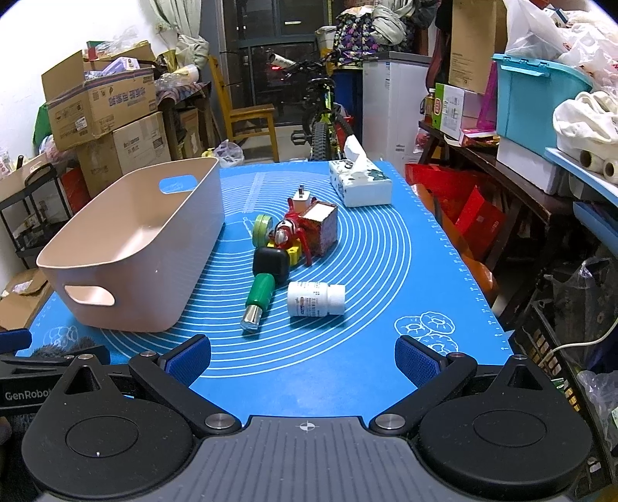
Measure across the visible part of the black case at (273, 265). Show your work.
True span ≈ 4.8 cm
Endpoints: (252, 263), (289, 268)
Apparent span = √((289 - 252)² + (268 - 263)²) = 37 px
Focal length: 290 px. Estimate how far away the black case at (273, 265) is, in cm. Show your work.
Distance from the camera = focal length × true span / apparent span = 290 × 4.8 / 37 = 37.6 cm
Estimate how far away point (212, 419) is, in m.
0.06
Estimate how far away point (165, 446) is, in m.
0.04
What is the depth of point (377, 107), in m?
1.55
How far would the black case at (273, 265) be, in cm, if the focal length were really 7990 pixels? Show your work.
Distance from the camera = focal length × true span / apparent span = 7990 × 4.8 / 37 = 1036.5 cm
